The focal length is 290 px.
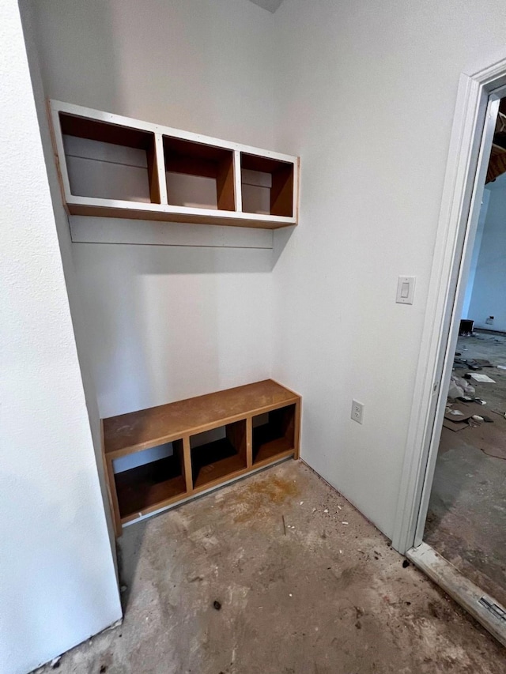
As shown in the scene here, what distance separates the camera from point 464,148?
101cm

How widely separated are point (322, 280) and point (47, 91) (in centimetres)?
159

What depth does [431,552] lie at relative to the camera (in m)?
1.42

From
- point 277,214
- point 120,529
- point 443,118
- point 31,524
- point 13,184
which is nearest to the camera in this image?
point 13,184

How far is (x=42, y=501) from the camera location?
0.91 meters

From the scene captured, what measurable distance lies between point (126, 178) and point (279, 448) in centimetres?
194

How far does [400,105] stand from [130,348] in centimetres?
176

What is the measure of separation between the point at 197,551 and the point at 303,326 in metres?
1.36

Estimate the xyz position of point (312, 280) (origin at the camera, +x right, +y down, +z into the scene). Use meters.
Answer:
(0.36, -0.34, 1.77)

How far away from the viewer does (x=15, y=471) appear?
854 mm

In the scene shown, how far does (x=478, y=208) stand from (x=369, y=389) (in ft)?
2.93

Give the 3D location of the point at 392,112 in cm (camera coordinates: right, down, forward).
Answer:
(58, -94, 122)

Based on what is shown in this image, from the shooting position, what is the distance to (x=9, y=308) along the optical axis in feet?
2.53

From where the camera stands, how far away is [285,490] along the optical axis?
1835mm

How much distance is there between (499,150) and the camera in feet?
5.65

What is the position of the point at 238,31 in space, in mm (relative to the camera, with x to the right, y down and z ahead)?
(-86, -1789, 1705)

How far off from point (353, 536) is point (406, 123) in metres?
1.94

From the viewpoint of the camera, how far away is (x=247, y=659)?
3.42ft

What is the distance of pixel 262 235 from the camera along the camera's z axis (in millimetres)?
2021

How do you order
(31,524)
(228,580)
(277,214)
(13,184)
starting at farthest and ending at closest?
(277,214), (228,580), (31,524), (13,184)

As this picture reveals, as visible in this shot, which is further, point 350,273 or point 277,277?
point 277,277

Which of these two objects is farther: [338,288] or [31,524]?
[338,288]

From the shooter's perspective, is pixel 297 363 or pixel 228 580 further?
pixel 297 363
